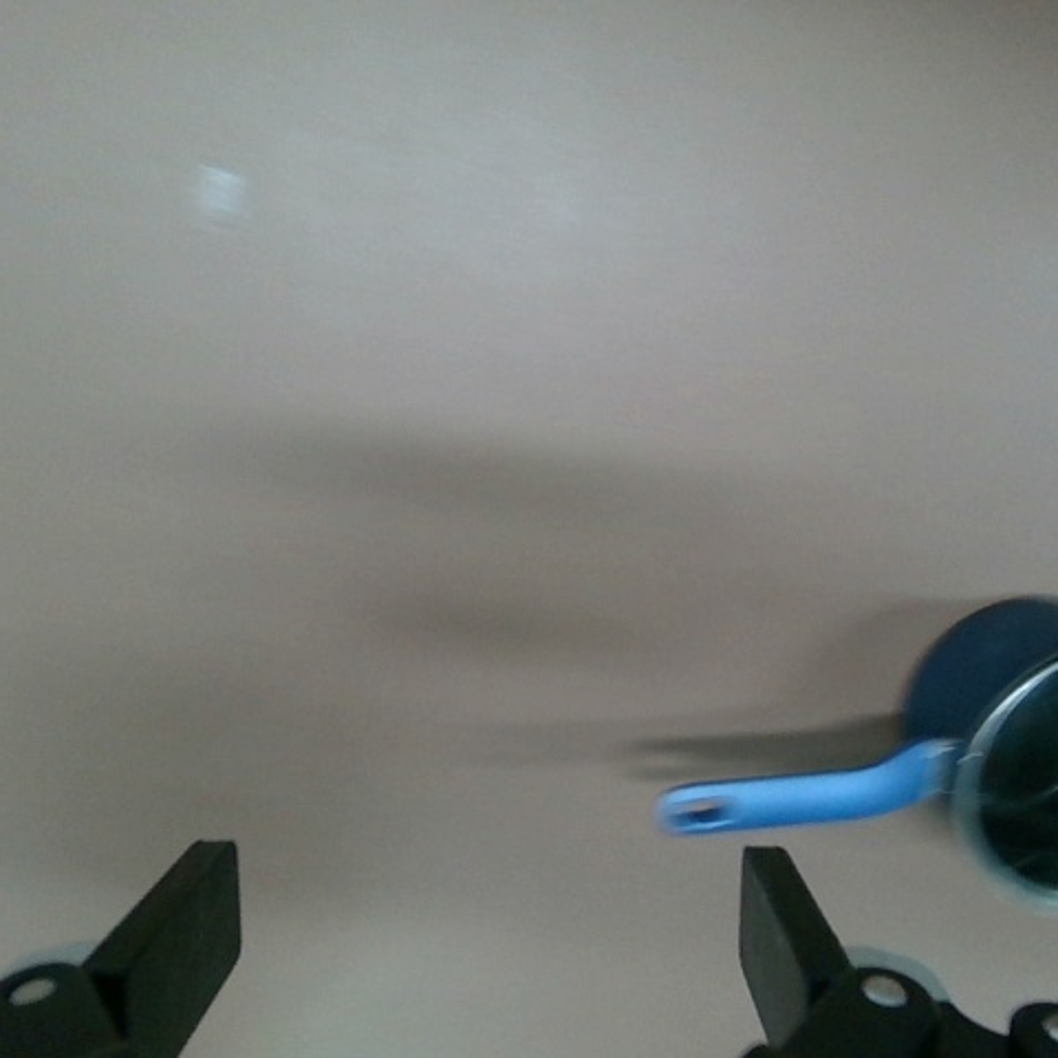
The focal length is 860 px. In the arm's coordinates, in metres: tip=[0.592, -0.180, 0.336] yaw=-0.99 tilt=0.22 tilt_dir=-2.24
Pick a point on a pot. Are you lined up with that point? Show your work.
Pot: pixel (1003, 664)
Spot straight below the gripper: (485, 474)
Error right in the image ≈ 0.292 m
Error up in the image ≈ -0.109 m
Image right, in the arm's axes = (cos(yaw), sin(yaw)) = (cos(-0.99), sin(-0.99)) = (0.549, -0.836)
Image up, in the arm's axes = (-sin(yaw), cos(yaw)) = (0.836, 0.549)
Move = error right × image right + error up × image up = 0.292 × (0.549, -0.836) + (-0.109) × (0.836, 0.549) = (0.069, -0.304) m
Target = tip + move = (0.592, -0.180) + (0.069, -0.304) = (0.661, -0.484) m
Distance to move = √(0.069² + (-0.304)²) = 0.312 m
Lined up (within 0.02 m)? 0.312 ≥ 0.02, so no
